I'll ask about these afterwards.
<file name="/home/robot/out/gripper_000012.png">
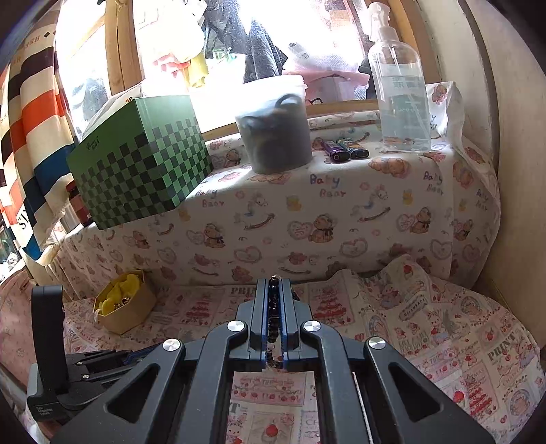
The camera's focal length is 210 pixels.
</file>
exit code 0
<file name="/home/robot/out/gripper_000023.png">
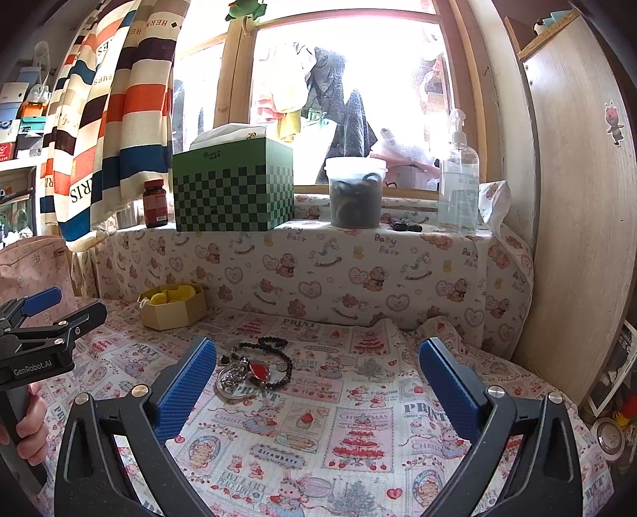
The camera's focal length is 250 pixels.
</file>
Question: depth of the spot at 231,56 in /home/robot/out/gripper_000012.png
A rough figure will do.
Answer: 20 inches.

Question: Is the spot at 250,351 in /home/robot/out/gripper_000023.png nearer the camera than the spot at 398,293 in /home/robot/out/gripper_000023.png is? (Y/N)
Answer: Y.

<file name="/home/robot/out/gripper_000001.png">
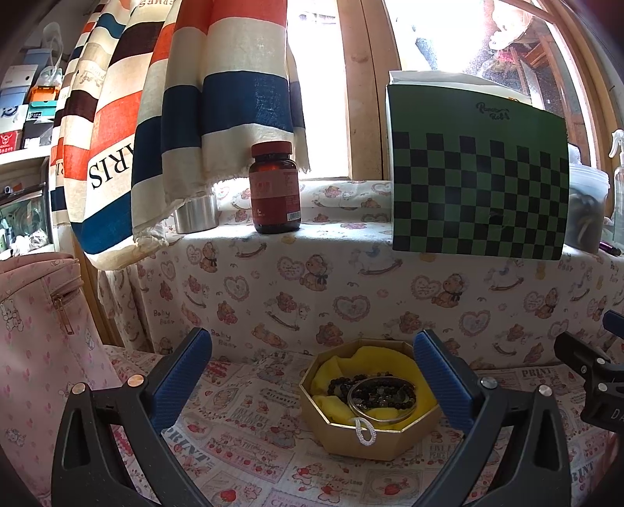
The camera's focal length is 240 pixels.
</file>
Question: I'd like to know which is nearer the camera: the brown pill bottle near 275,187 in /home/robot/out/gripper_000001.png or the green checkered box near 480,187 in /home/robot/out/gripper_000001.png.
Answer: The green checkered box.

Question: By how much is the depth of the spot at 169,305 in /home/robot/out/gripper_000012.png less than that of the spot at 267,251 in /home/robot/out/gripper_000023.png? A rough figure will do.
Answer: 3 inches.

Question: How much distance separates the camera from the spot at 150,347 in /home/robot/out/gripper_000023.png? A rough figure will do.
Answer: 10 inches.

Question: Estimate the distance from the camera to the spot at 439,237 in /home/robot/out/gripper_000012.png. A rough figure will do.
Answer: 8 inches.

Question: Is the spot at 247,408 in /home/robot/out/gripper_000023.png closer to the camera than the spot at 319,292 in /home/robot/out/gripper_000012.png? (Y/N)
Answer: Y.

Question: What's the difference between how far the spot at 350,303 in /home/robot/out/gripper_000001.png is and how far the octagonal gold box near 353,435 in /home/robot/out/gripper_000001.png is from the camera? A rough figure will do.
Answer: 4 inches.

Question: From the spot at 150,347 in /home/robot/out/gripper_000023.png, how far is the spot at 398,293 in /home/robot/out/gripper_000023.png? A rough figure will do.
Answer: 14 inches.

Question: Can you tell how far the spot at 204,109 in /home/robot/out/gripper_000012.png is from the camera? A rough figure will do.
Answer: 23 inches.

